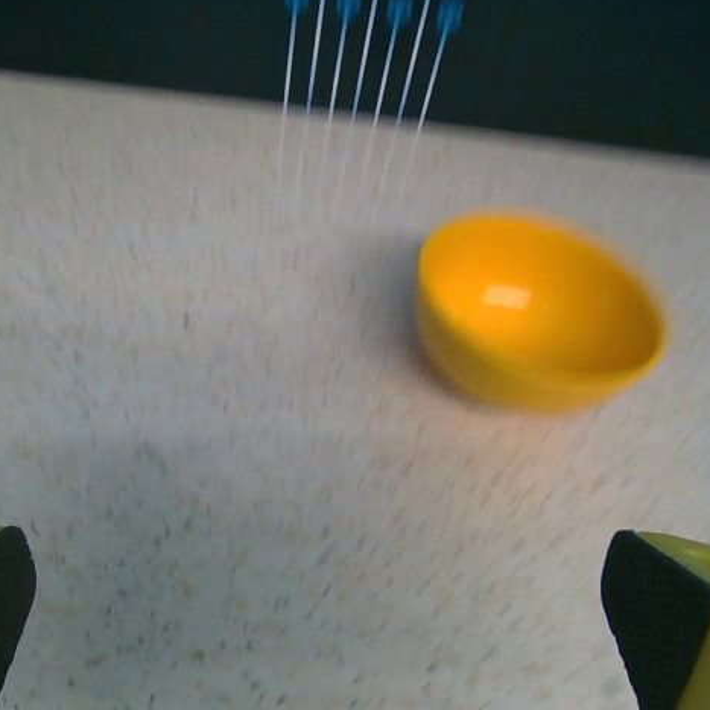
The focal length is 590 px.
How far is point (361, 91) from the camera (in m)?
0.470
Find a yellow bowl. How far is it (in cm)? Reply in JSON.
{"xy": [537, 306], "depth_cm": 30.9}
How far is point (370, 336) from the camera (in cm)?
31.3
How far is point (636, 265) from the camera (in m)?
0.392
